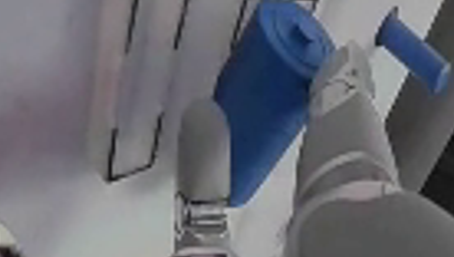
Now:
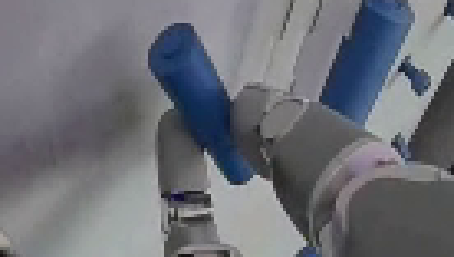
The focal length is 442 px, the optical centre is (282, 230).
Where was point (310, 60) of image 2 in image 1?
[186, 81]
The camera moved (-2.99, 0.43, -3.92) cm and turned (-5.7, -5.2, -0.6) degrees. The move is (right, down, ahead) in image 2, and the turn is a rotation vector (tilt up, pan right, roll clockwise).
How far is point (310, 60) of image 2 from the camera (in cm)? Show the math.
Same point in image 1: (186, 81)
Lens distortion: too large to triangulate
Depth ≈ 17.4 cm
